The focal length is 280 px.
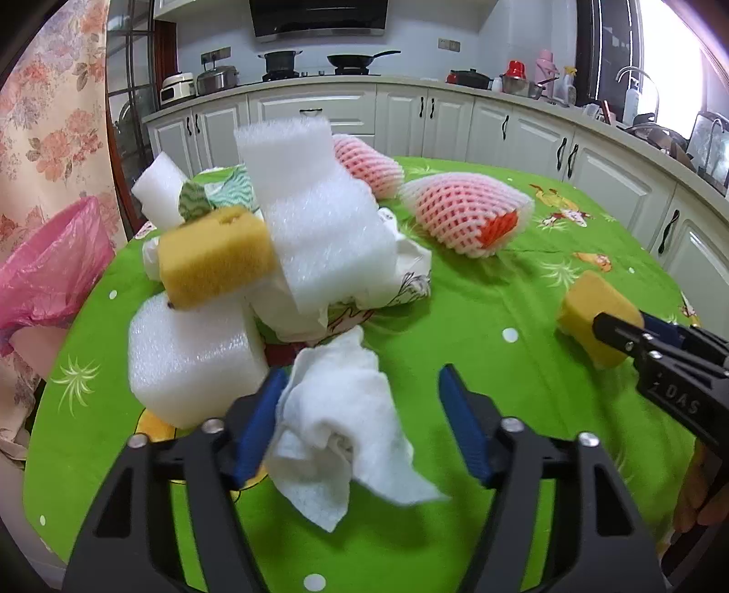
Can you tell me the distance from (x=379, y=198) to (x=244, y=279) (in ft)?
0.749

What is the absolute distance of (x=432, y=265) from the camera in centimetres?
22.2

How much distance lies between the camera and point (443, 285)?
0.207 m

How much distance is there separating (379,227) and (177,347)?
0.108m

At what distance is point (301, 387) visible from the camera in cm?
10.1

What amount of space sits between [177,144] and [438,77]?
1.894m

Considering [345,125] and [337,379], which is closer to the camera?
[337,379]

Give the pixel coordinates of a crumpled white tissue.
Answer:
(337, 433)

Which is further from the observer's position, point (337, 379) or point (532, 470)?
point (337, 379)

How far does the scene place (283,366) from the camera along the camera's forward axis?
15.7cm

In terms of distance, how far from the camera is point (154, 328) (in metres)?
0.109

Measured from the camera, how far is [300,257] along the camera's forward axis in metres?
0.116

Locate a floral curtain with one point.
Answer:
[40, 137]

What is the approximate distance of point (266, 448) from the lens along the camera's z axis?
0.272 feet

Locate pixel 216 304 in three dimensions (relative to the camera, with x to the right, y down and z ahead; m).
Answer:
(-0.067, 0.002, 0.116)

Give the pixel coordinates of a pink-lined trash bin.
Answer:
(45,273)

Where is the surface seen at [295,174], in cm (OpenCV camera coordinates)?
(-3.5, -6.5, 13.2)

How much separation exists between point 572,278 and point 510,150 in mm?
1174

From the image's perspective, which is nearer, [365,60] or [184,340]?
[184,340]

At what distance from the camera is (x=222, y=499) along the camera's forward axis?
46mm
